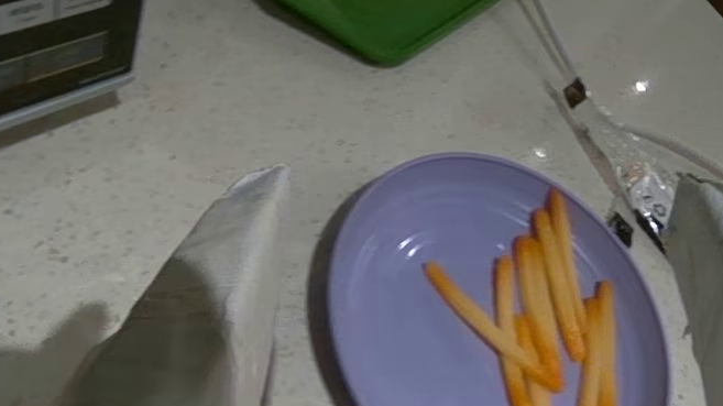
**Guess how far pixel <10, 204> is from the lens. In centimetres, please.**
31.4 cm

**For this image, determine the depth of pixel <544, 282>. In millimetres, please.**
381 mm

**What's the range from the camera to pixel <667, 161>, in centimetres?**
46.9 cm

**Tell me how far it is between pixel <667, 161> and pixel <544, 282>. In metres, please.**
0.156 m

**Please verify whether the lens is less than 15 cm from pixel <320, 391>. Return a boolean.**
false

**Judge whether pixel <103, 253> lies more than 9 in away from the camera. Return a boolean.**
true

